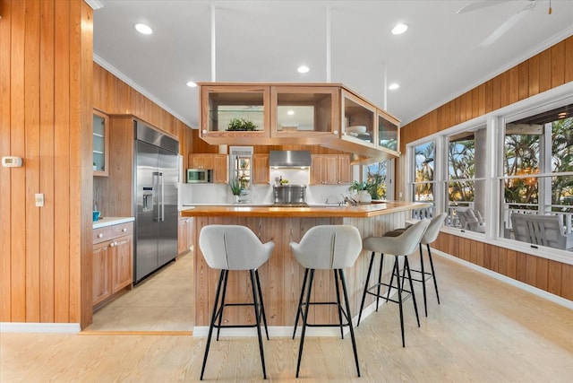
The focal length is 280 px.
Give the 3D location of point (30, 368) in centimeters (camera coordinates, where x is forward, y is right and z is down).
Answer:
(190, -174, 120)

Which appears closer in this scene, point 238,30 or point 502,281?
point 238,30

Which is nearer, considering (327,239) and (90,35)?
(327,239)

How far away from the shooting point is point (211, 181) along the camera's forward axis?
639 cm

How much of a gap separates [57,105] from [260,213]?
1953 mm

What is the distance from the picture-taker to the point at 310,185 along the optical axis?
6.56 metres

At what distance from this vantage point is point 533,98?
127 inches

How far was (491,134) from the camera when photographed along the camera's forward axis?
3896mm

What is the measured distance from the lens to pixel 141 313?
2762 millimetres

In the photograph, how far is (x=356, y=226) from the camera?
248 cm

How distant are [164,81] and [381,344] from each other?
4.25 metres

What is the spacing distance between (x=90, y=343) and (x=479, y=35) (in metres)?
4.62

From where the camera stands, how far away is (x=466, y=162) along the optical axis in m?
4.65

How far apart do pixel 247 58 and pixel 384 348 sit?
3.36m

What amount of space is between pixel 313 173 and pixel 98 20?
467 centimetres

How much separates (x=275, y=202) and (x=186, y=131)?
265cm

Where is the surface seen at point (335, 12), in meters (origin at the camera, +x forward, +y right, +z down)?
(2.55, 0.45, -1.64)

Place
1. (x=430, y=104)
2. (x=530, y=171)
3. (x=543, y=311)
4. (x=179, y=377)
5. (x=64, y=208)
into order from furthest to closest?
(x=430, y=104) → (x=530, y=171) → (x=543, y=311) → (x=64, y=208) → (x=179, y=377)

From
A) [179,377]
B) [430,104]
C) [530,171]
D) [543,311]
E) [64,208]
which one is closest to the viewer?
[179,377]

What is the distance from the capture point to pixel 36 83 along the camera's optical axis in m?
2.36

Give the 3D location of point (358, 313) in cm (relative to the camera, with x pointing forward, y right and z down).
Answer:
(254, 66, 111)

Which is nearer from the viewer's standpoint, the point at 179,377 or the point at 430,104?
the point at 179,377

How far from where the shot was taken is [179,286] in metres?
3.53
